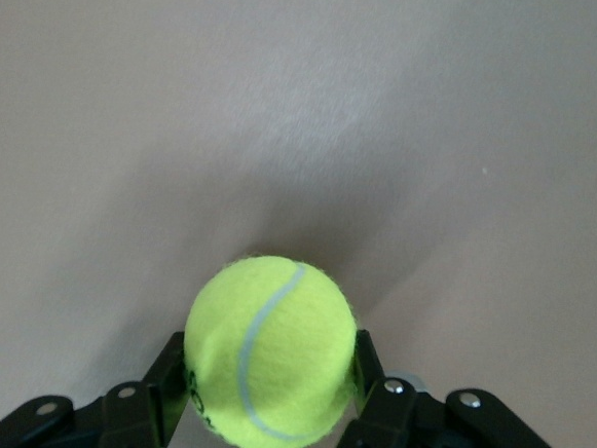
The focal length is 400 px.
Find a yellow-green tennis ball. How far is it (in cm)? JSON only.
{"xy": [270, 329], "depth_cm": 13.7}
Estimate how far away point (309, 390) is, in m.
0.14
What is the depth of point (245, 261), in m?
0.16
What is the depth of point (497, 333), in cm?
19.9
